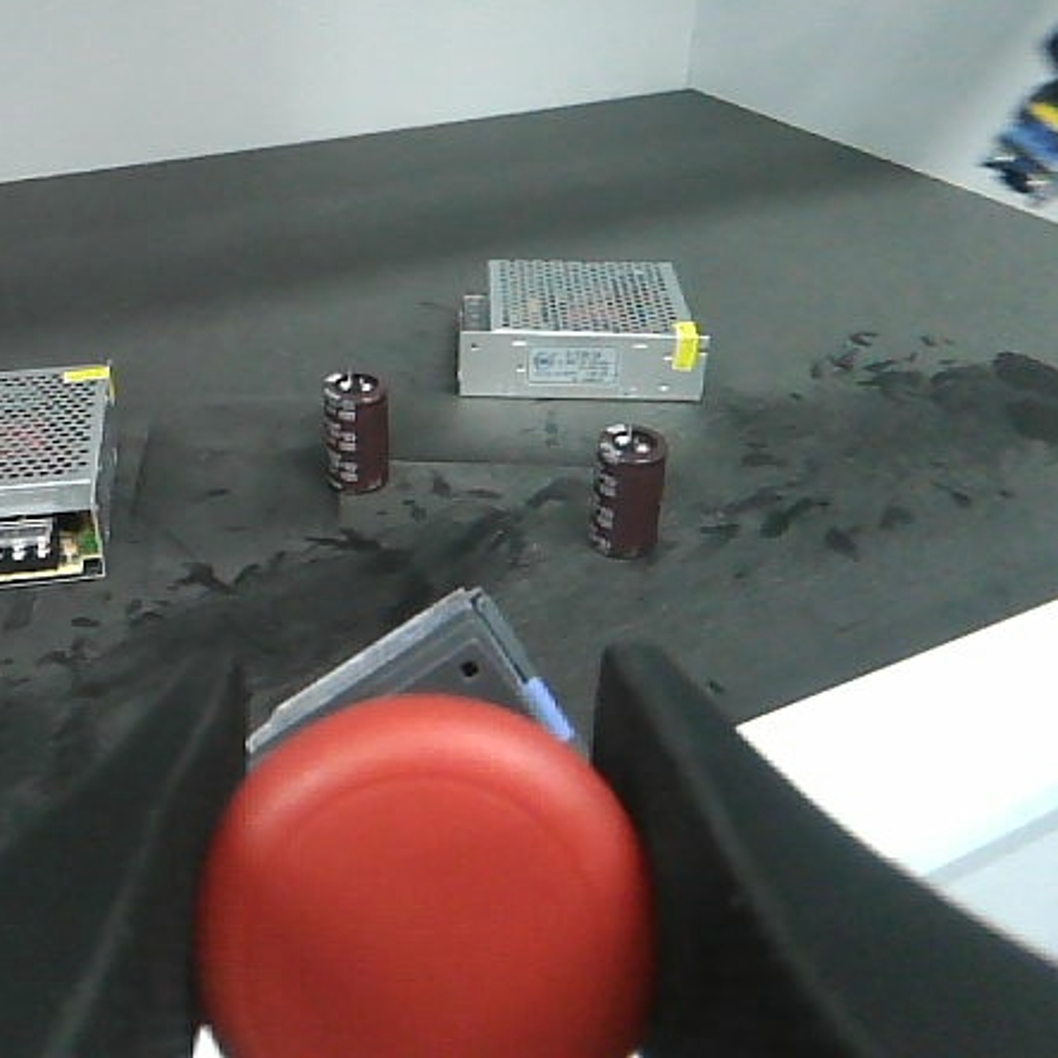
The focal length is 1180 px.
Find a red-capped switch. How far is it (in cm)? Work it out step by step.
Location: (425, 925)
Edge pixels: (203, 876), (646, 876)
Span in the image = 646 − 203 = 443 px
Real span ≈ 3.4 cm
Depth = focal length × real span ÷ span in the image = 1180 × 3.4 ÷ 443 = 9.1 cm
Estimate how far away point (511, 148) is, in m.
1.015
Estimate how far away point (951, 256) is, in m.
0.807
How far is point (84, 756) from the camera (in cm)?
41.2
